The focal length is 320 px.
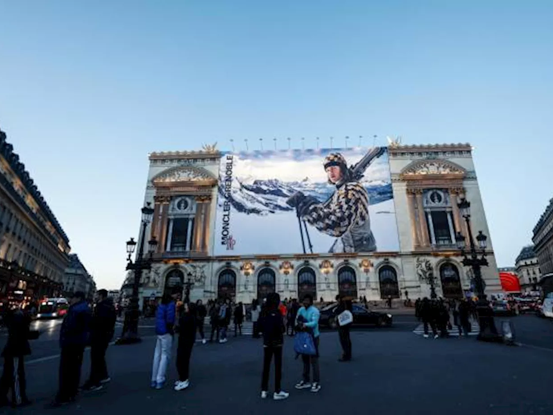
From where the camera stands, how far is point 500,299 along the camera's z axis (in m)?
32.6

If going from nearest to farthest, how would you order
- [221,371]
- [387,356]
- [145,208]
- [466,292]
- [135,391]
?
[135,391] → [221,371] → [387,356] → [145,208] → [466,292]

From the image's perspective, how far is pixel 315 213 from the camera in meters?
43.5

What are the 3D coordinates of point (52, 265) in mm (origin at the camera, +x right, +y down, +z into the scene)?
(-37165, 9532, 53174)

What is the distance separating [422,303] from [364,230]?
27.8 m

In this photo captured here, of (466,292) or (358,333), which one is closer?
(358,333)

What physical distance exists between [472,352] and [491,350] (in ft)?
2.97

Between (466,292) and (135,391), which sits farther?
(466,292)

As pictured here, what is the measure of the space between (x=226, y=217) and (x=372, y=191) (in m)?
20.1

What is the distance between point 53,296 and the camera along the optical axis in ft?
178

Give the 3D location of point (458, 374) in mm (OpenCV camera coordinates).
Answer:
(3818, 3494, 6778)

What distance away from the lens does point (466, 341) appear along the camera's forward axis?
1221 cm

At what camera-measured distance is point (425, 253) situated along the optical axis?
4009 centimetres

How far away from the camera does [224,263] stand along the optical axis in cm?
4180

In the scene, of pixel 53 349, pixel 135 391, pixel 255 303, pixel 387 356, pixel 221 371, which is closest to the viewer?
pixel 135 391

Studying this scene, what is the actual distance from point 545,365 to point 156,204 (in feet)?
145

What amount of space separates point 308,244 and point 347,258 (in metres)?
5.18

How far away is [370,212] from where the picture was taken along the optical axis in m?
42.7

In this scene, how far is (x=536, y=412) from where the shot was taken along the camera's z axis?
446 cm

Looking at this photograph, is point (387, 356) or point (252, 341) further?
point (252, 341)

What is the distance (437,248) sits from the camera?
40.3 m

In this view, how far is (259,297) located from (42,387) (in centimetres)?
3557

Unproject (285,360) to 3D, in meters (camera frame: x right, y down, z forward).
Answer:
(0.26, 4.19, 8.85)
